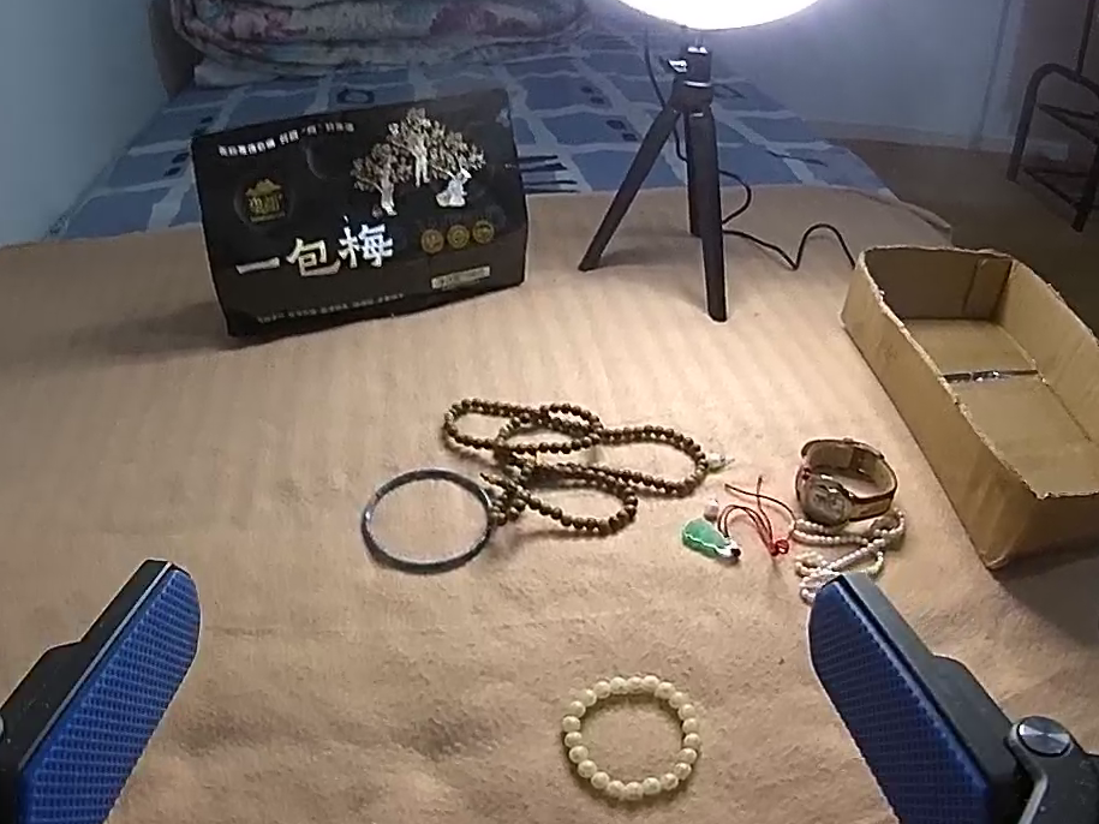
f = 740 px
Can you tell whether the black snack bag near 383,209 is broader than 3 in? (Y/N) Y
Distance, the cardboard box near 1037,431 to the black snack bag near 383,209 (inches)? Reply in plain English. The black snack bag near 383,209 lies at a distance from the cardboard box near 1037,431 of about 19.8 in.
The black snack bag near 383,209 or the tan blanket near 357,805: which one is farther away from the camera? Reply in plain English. Between the black snack bag near 383,209 and the tan blanket near 357,805, the one lying at greater depth is the black snack bag.
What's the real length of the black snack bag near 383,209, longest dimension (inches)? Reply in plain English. From one end to the other, the black snack bag near 383,209 is roughly 9.2 in.
